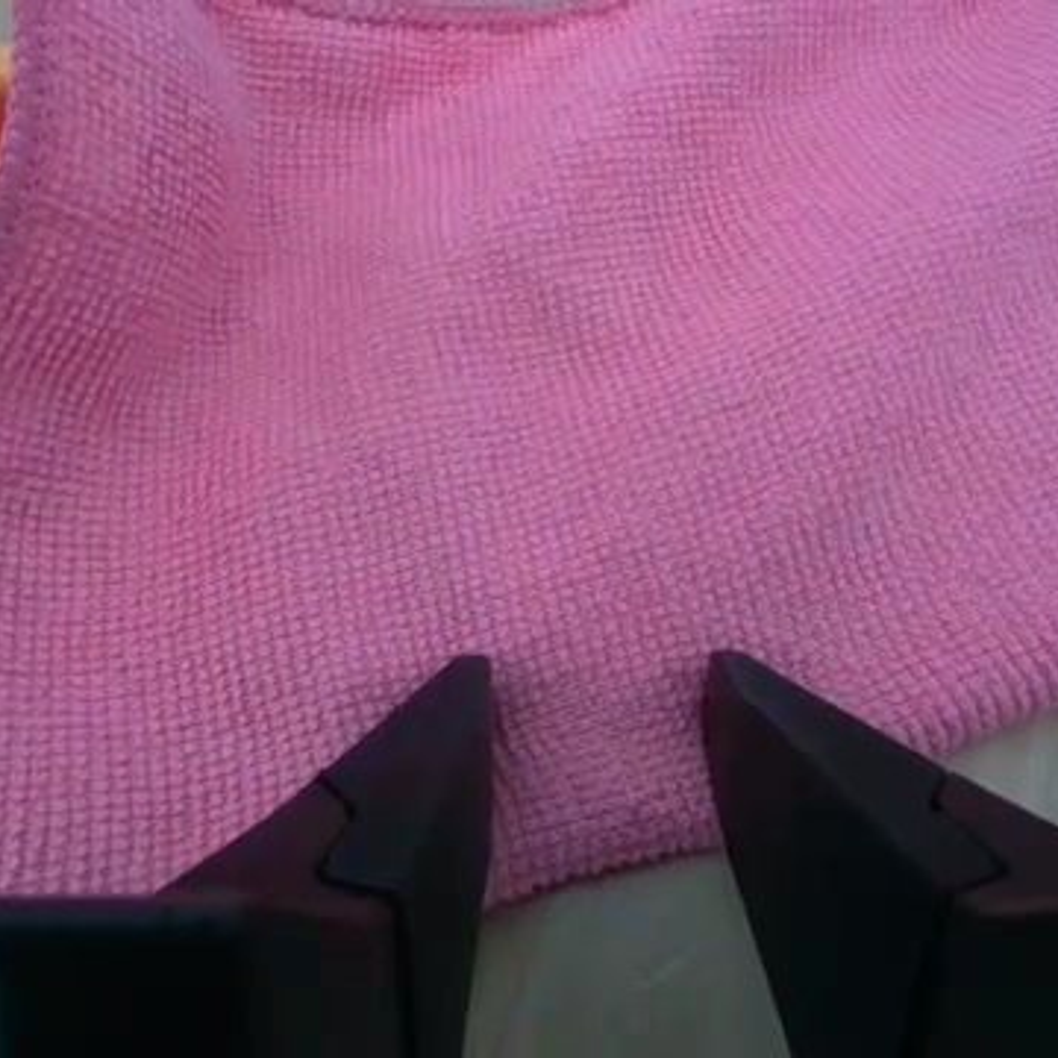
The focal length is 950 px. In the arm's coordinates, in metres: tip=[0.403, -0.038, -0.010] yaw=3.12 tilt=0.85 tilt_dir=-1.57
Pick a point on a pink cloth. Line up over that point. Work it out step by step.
Pink cloth: pixel (850, 336)
Where the gripper would land: (604, 702)
Gap right in the picture ~ 0.034 m
Gap up in the picture ~ 0.046 m
Picture right, in the arm's axes = (cos(yaw), sin(yaw)) = (cos(3.12), sin(3.12)) = (-1.000, 0.022)
Picture up, in the arm's axes = (-sin(yaw), cos(yaw)) = (-0.022, -1.000)
Move = gap right * picture right + gap up * picture up = 0.034 * (-1.000, 0.022) + 0.046 * (-0.022, -1.000) = (-0.035, -0.045) m
Target = tip + move = (0.403, -0.038) + (-0.035, -0.045) = (0.368, -0.083) m
Distance to move = sqrt((-0.035)**2 + (-0.045)**2) = 0.057 m
Lined up before moving (within 0.02 m)? 0.057 >= 0.02, so no
